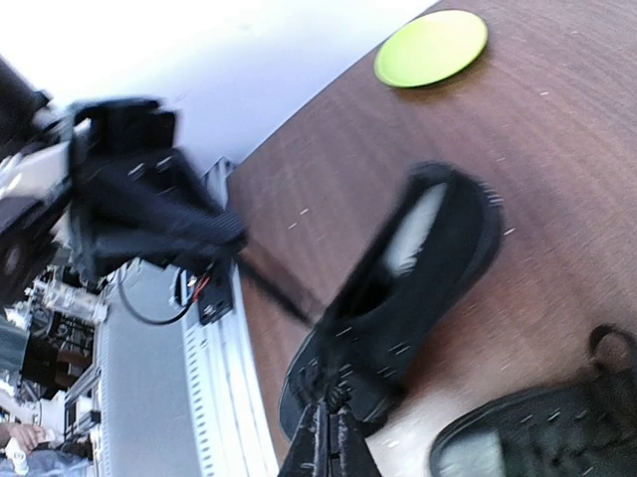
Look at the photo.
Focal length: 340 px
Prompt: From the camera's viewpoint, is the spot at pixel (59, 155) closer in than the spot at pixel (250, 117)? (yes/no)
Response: yes

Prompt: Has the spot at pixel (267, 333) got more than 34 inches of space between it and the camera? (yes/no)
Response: no

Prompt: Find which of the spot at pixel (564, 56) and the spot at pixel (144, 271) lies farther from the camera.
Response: spot at pixel (144, 271)

